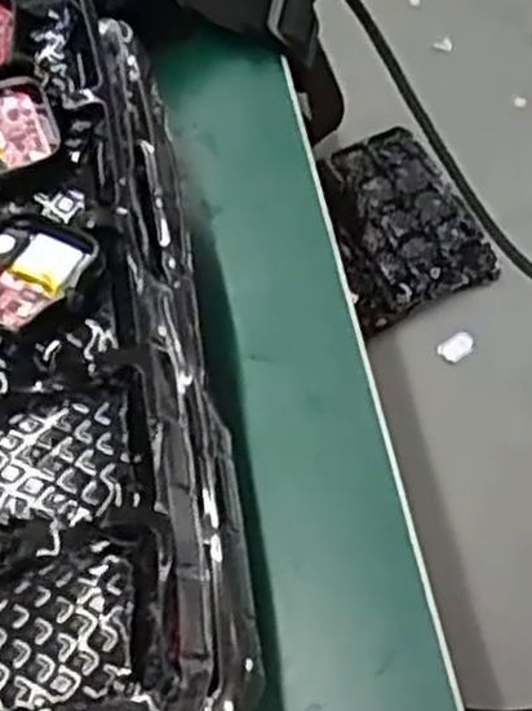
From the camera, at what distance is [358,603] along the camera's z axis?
1.094 feet

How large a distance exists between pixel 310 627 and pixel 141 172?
173 mm

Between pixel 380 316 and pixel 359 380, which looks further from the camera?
pixel 380 316

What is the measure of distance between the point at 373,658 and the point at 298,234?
178 mm

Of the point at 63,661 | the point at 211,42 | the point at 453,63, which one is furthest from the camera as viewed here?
the point at 453,63

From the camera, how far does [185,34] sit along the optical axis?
453 millimetres

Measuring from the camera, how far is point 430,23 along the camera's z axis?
4.628ft

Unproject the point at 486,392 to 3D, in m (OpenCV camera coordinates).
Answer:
(0.270, 0.045, 1.148)

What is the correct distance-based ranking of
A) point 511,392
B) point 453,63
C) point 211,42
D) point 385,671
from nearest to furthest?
point 385,671, point 211,42, point 511,392, point 453,63

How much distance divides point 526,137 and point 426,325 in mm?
317

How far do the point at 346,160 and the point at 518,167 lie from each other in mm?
233

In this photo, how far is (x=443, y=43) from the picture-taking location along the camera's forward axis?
1394 mm

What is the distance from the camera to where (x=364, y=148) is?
1.312 m

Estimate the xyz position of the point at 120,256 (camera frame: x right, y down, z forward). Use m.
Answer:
(-0.044, -0.030, 0.299)

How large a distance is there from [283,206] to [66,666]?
0.232 meters

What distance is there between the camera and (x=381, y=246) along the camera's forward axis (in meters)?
1.254

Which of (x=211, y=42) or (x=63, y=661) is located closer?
(x=63, y=661)

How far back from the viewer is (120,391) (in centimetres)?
27.6

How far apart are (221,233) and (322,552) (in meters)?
0.146

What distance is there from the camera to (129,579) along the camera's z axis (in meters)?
0.248

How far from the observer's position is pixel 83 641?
0.791 feet

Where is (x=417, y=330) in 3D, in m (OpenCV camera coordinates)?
(0.188, -0.031, 1.169)

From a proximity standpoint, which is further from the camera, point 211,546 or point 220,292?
point 220,292
